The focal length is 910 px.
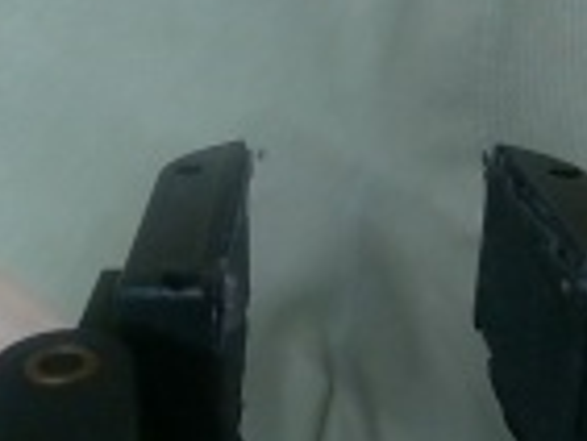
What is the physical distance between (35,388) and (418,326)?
0.070m

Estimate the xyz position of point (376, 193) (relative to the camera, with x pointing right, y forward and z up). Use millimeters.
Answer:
(12, 128, 4)

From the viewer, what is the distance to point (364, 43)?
14.2cm

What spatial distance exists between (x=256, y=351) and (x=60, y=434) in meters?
0.063

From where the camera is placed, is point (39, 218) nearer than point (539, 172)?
No

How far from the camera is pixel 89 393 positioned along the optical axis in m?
0.069

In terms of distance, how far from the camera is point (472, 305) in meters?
0.120

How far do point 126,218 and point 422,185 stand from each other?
46 mm

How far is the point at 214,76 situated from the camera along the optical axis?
143 mm

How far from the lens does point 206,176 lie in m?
0.096

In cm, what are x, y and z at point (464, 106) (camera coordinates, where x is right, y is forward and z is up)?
(2.4, 12.5, 1.6)

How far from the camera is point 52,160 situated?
0.464 feet

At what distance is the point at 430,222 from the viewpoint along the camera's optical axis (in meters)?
0.123

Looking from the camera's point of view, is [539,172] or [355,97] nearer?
[539,172]

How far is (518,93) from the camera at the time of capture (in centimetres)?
12.6

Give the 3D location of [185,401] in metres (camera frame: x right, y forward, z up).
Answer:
(-0.009, 0.078, -0.015)

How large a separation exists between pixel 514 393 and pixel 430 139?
0.141ft

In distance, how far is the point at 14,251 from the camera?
0.457ft
